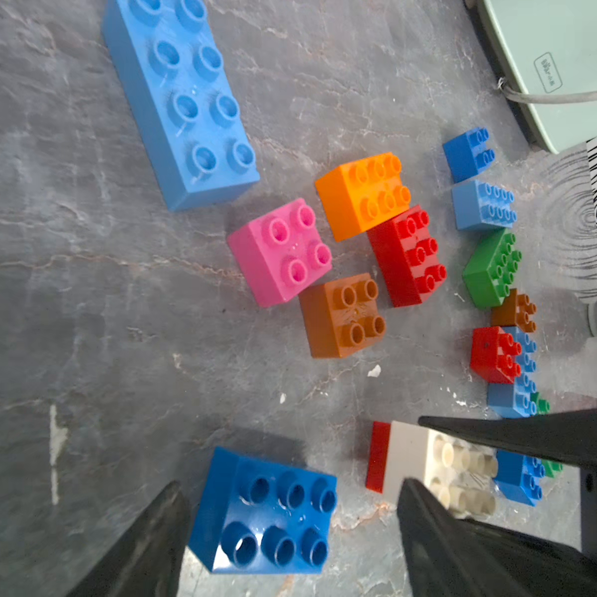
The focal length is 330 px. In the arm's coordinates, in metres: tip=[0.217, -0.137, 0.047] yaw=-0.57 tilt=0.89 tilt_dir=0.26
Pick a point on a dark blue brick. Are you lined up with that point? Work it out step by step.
Dark blue brick: at (266, 511)
Where the gripper would land if lowered vertically: (254, 473)
Gap right in the picture ≈ 0.005 m
Gap up in the picture ≈ -0.012 m
Picture right, in the arm's axes = (cos(yaw), sin(yaw)) = (cos(-0.57), sin(-0.57)) = (0.842, -0.540)
Picture up, in the arm's axes = (-sin(yaw), cos(yaw)) = (0.540, 0.842)
Move = gap right * picture right + gap up * picture up = 0.005 * (0.842, -0.540) + (-0.012) * (0.540, 0.842) = (-0.002, -0.013) m
Target = tip + move = (0.217, -0.137) + (-0.002, -0.013) = (0.215, -0.150) m
Distance to move = sqrt((-0.002)^2 + (-0.013)^2) = 0.013 m
Lined up (within 0.02 m)? 0.013 < 0.02, so yes
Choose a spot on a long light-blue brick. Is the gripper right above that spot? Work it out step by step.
Long light-blue brick: at (178, 98)
Where the gripper would land if lowered vertically: (254, 473)
Gap right in the picture ≈ -0.030 m
Gap up in the picture ≈ 0.114 m
Picture right, in the arm's axes = (cos(yaw), sin(yaw)) = (cos(-0.57), sin(-0.57)) = (0.842, -0.540)
Picture up, in the arm's axes = (-sin(yaw), cos(yaw)) = (0.540, 0.842)
Move = gap right * picture right + gap up * picture up = -0.030 * (0.842, -0.540) + 0.114 * (0.540, 0.842) = (0.036, 0.112) m
Target = tip + move = (0.217, -0.137) + (0.036, 0.112) = (0.253, -0.025) m
Distance to move = sqrt(0.036^2 + 0.112^2) = 0.118 m
Lined up (within 0.02 m)? 0.118 >= 0.02, so no
